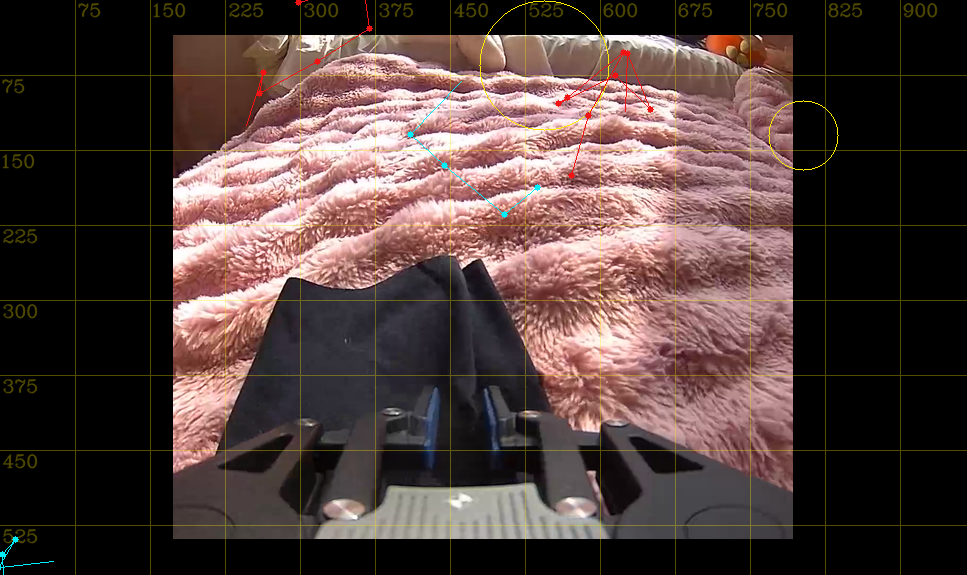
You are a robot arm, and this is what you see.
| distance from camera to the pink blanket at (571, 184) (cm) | 32.2 |
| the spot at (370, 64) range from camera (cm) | 63.0 |
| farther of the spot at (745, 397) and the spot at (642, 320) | spot at (642, 320) |
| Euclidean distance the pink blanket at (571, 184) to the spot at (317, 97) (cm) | 49.4 |
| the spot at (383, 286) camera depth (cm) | 21.9 |
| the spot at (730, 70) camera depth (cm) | 83.3 |
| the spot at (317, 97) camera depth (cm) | 57.3 |
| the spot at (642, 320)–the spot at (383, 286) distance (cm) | 14.3 |
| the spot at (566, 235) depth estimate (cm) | 27.2 |
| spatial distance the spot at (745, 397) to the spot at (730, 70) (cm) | 111.7 |
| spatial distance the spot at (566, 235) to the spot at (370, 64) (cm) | 58.2 |
